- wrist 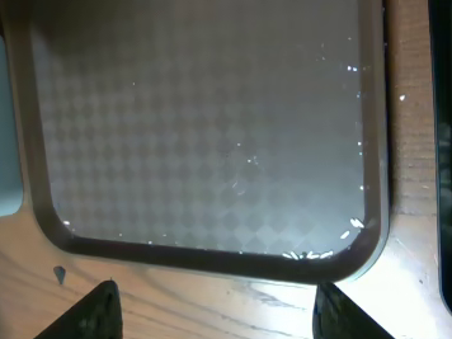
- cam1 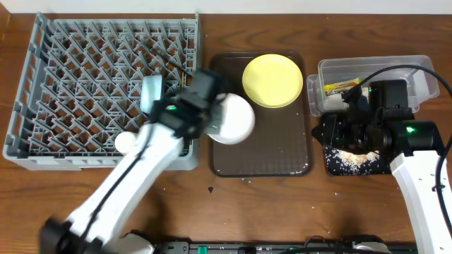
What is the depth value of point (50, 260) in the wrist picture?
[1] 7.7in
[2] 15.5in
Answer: 2
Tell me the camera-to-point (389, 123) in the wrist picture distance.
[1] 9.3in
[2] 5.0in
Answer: 1
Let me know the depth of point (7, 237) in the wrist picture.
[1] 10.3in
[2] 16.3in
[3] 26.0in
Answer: 2
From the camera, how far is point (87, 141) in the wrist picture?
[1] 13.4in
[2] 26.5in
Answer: 1
